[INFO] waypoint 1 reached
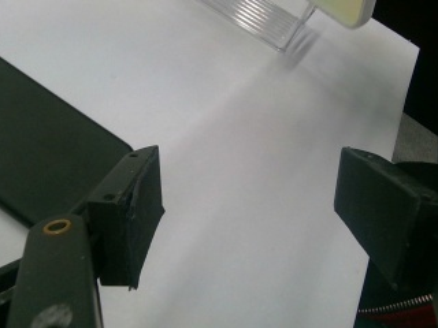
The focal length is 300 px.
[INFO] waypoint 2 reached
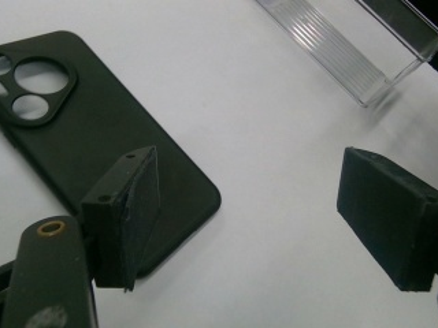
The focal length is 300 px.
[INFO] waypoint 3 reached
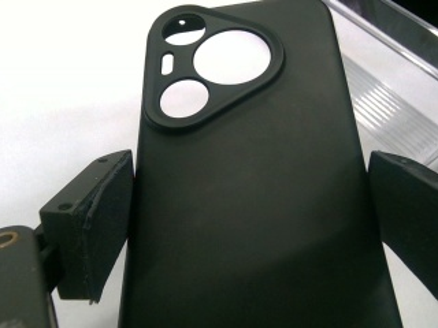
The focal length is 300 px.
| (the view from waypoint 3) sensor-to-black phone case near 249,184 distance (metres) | 0.086 |
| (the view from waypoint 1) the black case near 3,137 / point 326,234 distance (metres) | 0.230 |
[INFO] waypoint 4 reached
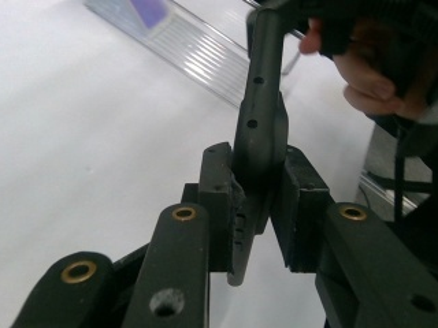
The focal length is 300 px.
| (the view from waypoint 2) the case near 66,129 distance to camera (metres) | 0.171 |
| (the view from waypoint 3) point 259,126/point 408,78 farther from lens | point 408,78 |
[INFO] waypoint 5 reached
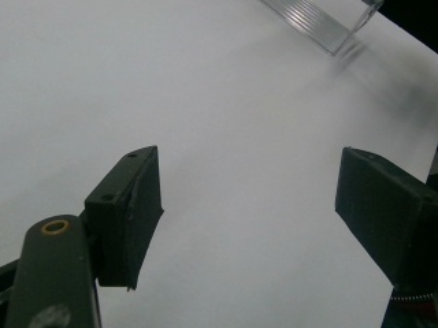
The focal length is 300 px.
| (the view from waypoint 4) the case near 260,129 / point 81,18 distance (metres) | 0.342 |
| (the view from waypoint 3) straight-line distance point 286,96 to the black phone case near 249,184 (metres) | 0.032 |
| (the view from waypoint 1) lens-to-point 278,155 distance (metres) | 0.255 |
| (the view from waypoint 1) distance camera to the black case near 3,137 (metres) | 0.179 |
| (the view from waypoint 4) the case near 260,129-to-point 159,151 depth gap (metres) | 0.199 |
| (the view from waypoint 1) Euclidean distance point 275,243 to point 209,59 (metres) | 0.189 |
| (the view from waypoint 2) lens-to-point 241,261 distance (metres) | 0.187 |
